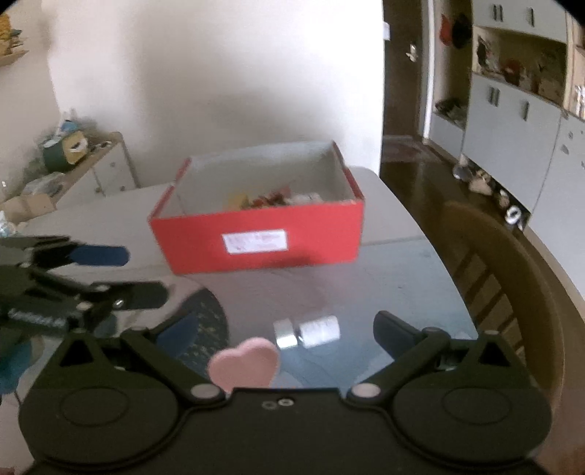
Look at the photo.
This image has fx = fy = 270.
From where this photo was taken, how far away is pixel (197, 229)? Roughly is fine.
13 in
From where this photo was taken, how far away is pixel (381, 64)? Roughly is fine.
37 in
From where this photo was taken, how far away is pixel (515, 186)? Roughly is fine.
54 in
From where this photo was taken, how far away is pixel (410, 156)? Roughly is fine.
90 in
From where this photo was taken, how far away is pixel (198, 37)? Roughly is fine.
32 in
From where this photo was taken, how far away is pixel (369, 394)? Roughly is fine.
2 in
